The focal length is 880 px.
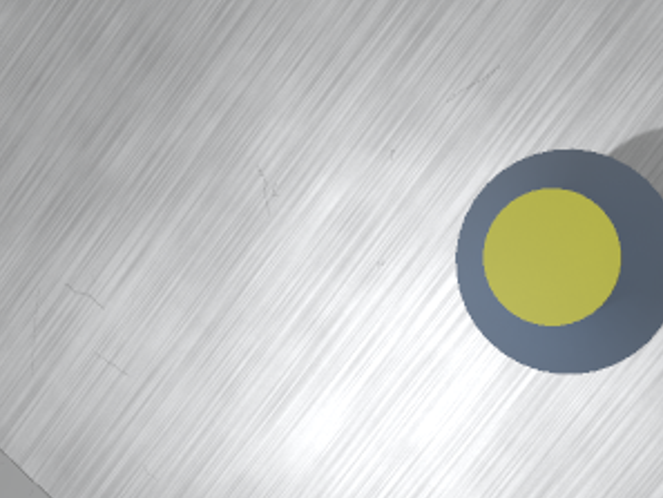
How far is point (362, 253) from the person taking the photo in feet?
1.165

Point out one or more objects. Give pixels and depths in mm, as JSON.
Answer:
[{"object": "bottle", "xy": [568, 262], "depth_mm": 186}]

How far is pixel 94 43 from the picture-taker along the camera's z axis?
398 millimetres

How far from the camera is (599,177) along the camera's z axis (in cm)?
21.5

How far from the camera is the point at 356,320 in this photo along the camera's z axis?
0.355 m
